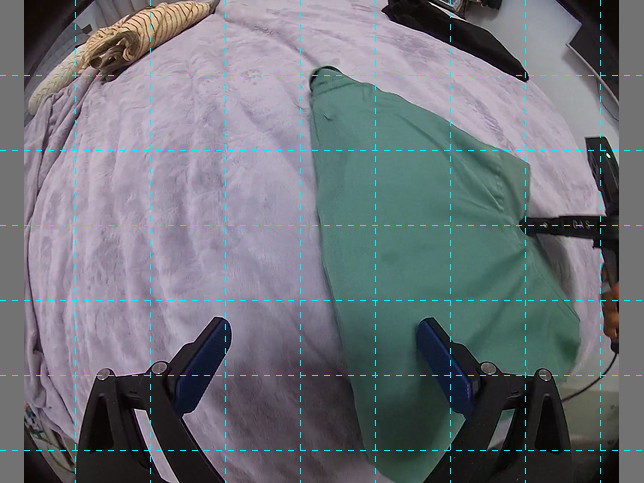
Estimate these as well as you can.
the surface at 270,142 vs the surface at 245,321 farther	surface at 270,142
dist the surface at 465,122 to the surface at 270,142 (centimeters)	26.3
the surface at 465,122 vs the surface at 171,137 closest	surface at 171,137
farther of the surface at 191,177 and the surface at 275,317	surface at 191,177
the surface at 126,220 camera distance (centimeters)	17.1
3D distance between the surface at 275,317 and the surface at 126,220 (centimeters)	18.7
